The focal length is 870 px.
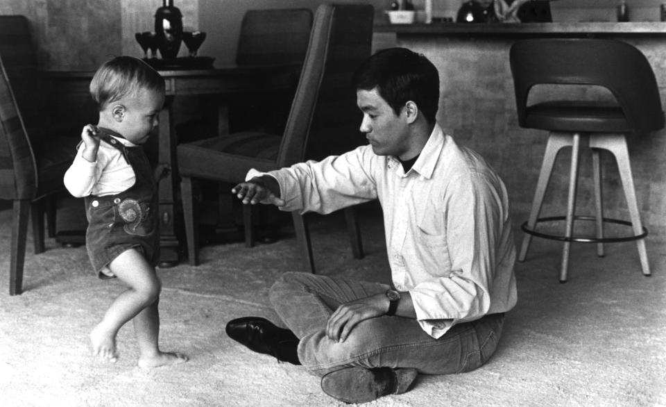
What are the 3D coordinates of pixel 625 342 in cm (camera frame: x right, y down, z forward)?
(86, 41, 254)

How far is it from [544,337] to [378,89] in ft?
3.16

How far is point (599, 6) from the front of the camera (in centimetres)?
473

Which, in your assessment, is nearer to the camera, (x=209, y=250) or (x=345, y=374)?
(x=345, y=374)

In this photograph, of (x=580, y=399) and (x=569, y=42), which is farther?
(x=569, y=42)

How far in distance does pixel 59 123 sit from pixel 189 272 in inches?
48.2

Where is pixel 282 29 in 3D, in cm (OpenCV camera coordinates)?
(-27, -92, 457)

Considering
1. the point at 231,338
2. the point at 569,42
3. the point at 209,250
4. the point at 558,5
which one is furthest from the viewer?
the point at 558,5

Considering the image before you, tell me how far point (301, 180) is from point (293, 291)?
12.1 inches

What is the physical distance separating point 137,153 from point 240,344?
66cm

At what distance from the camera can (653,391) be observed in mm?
2197

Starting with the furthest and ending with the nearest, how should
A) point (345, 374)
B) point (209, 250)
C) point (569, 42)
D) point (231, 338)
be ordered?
1. point (209, 250)
2. point (569, 42)
3. point (231, 338)
4. point (345, 374)

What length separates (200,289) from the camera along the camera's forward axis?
3057mm

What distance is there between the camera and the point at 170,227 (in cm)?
340

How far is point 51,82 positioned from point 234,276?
4.22ft

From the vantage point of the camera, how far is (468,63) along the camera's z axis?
158 inches

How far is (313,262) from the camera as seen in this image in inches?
131

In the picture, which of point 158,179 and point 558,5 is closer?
point 158,179

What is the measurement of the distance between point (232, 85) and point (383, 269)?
36.1 inches

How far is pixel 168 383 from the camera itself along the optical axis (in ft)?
7.24

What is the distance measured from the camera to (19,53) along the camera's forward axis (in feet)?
13.1

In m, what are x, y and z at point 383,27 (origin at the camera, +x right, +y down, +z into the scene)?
(0.23, -0.79, 3.87)

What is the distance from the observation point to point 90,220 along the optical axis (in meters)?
2.17
